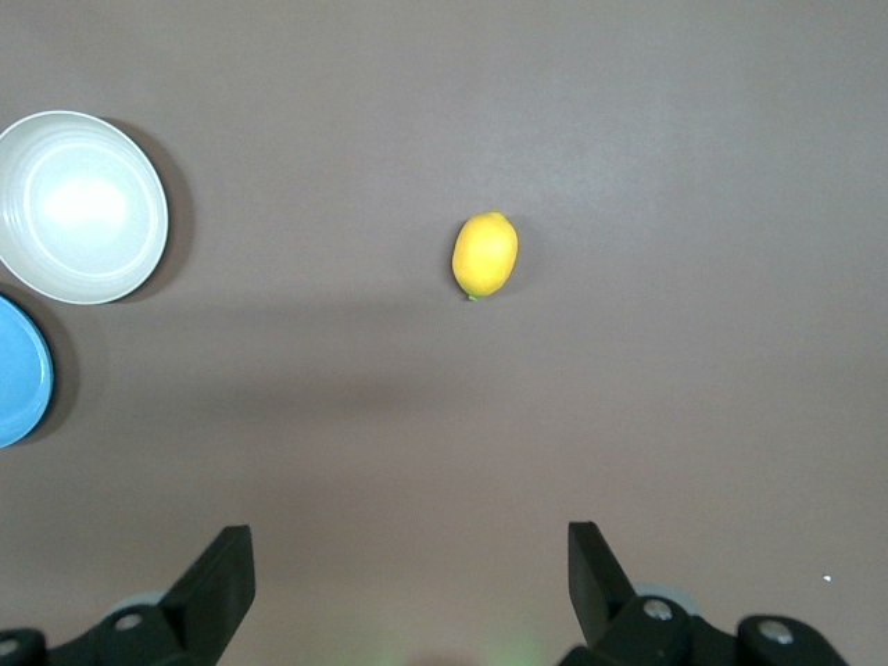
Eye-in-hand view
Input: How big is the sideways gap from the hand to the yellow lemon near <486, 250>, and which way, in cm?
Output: Close to 5.2 centimeters right.
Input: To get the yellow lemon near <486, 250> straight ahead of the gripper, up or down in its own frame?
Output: Move up.
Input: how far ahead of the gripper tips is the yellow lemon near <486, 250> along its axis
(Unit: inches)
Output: The yellow lemon near <486, 250>: 14.6 inches.
